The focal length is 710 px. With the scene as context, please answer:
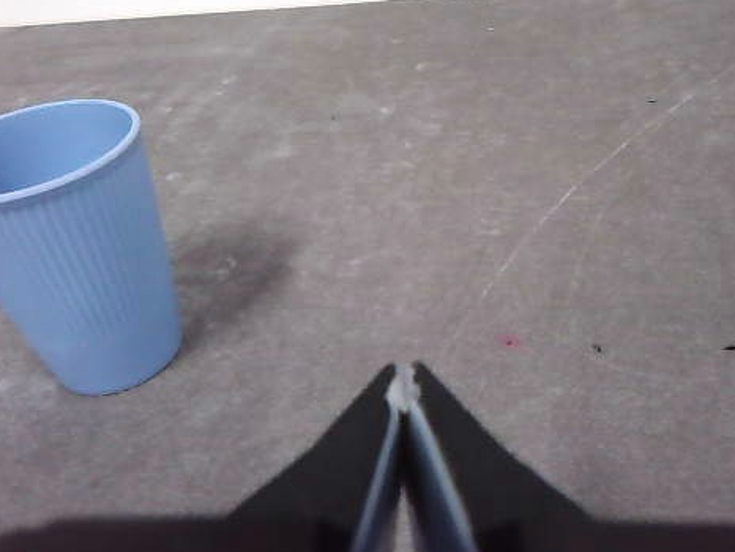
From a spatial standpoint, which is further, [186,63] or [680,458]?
[186,63]

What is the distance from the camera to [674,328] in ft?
0.96

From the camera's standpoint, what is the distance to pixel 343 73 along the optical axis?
57.9cm

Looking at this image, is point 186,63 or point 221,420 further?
point 186,63

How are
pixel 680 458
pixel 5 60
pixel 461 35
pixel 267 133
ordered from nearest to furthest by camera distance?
pixel 680 458, pixel 267 133, pixel 461 35, pixel 5 60

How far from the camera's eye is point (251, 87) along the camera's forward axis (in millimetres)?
584

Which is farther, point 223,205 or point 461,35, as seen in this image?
point 461,35

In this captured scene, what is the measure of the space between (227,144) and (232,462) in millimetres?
284

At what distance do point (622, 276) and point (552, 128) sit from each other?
0.515ft

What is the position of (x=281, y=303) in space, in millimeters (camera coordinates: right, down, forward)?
(-42, 13, 348)

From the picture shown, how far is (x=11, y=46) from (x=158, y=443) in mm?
629

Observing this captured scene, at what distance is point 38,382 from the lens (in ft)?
1.07

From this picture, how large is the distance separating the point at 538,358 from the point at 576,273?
6.0 cm

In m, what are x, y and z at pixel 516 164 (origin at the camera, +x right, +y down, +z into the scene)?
(0.090, -0.067, 0.422)

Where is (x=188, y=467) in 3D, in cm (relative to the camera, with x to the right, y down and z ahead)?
(-6.7, 7.2, 27.6)

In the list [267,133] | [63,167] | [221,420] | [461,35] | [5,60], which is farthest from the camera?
[5,60]

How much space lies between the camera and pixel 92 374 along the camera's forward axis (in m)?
0.30

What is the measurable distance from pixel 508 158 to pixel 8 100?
450mm

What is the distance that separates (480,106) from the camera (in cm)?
49.3

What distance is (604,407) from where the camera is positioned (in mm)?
267

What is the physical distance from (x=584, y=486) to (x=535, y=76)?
0.36 metres

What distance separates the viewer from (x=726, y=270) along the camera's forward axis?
31.8 centimetres

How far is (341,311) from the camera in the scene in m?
0.34
